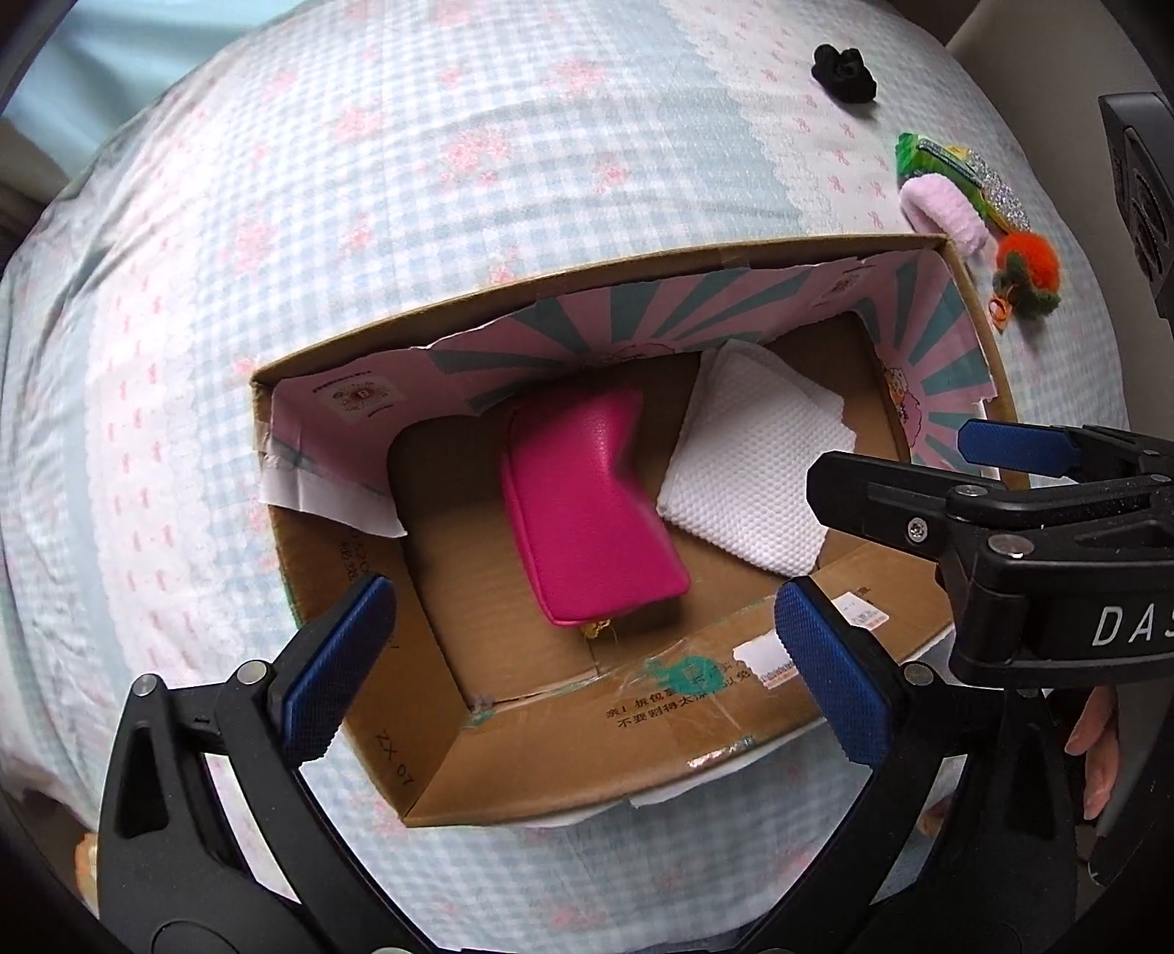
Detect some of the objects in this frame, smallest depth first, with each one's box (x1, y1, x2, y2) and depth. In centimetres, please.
pink pouch: [501, 388, 690, 627]; 18.2 cm
cardboard box: [255, 236, 1014, 826]; 20.3 cm
white cloth: [657, 341, 856, 577]; 22.0 cm

